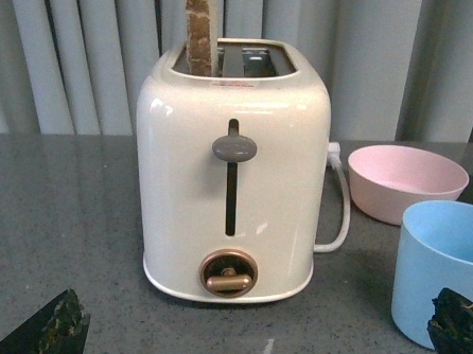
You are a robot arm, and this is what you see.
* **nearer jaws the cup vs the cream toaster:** The cream toaster.
